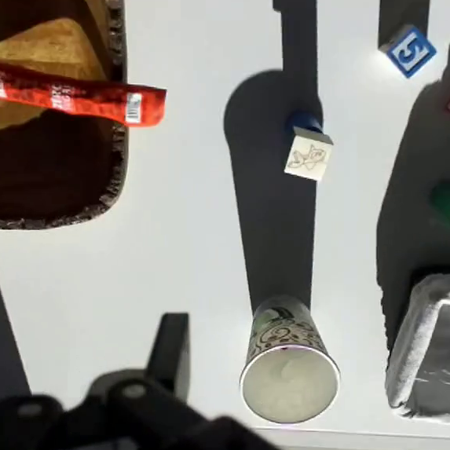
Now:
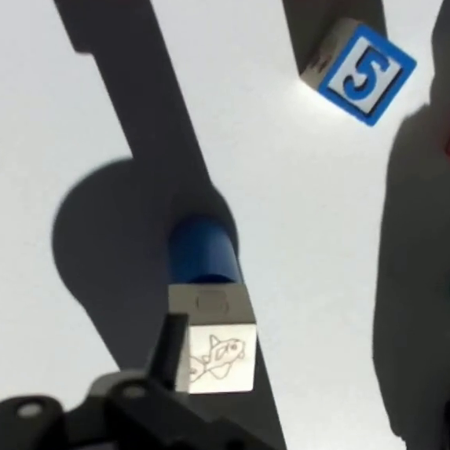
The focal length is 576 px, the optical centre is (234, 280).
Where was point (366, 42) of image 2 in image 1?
[414, 35]
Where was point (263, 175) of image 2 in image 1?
[345, 96]
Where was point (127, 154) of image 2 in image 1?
[280, 68]
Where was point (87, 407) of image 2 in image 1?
on the gripper
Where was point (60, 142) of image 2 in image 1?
[249, 51]
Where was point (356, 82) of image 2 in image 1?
[405, 54]
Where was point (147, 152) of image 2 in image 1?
[290, 69]
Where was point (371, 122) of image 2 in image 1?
[407, 76]
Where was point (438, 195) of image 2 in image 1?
[435, 134]
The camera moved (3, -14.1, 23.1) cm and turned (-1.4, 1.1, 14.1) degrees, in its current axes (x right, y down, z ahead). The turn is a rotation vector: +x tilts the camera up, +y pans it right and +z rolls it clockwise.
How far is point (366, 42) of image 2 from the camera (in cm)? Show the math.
Match in image 1: (414, 35)
Lens distortion: small
Without the rotation = (414, 35) rotated by (1.4, -1.1, -14.1) degrees = (337, -16)
Parallax in y = -16 - 42 = -58 px
Pixels from centre = -16 - 280 = -296 px
Depth = (focal length * move down - pixels from centre * move ahead) / parallax = (576 * (-14.1) - (-296) * 23.1) / (-58) = (-8121.6 - (-6837.6)) / (-58) = -1284 / (-58) = 22.1 cm
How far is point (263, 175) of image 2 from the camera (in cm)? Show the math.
Match in image 1: (345, 96)
Lens distortion: small
Without the rotation = (345, 96) rotated by (1.4, -1.1, -14.1) degrees = (284, 61)
Parallax in y = 61 - 175 = -114 px
Pixels from centre = 61 - 280 = -219 px
Depth = (focal length * move down - pixels from centre * move ahead) / parallax = (576 * (-14.1) - (-219) * 23.1) / (-114) = (-8121.6 - (-5058.9)) / (-114) = -3062.7 / (-114) = 26.9 cm
